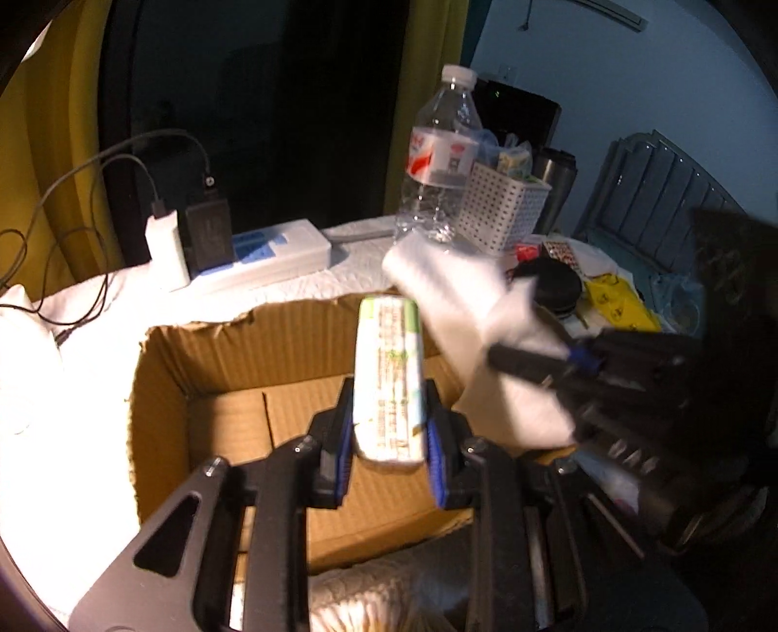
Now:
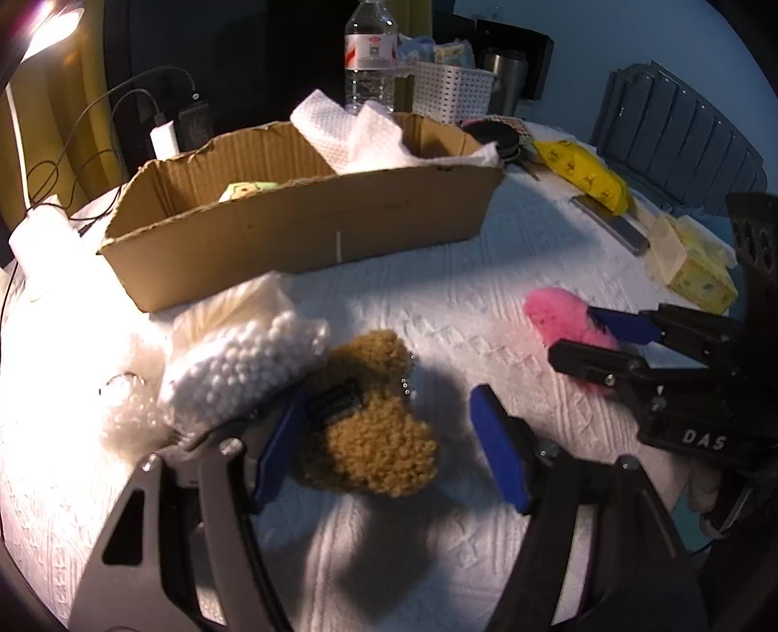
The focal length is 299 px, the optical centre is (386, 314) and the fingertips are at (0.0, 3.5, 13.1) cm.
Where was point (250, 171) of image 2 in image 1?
[304, 351]
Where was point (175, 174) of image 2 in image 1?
[192, 347]
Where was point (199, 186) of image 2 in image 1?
[230, 365]
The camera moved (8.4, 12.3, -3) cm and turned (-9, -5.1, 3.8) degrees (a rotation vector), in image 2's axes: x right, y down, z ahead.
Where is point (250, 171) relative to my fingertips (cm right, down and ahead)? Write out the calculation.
In image 1: (304, 351)
Lens distortion: too large to triangulate
Depth: about 22.0 cm
Right of the camera: about -11.8 cm
Down from the camera: about -12.5 cm
From the fingertips = (right, down, depth) - fingertips = (-11.8, -12.5, 22.0) - (0.0, 3.5, 13.1) = (-11.8, -16.0, 8.9) cm
If I closed now, would that point be between the fingertips? no
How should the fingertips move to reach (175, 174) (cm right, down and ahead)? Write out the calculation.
In image 1: (192, 347)
Lens distortion: too large to triangulate
Depth: about 18.9 cm
Right of the camera: about -18.2 cm
Down from the camera: about -12.1 cm
From the fingertips = (right, down, depth) - fingertips = (-18.2, -12.1, 18.9) - (0.0, 3.5, 13.1) = (-18.2, -15.6, 5.8) cm
If I closed now, would that point be between the fingertips? no
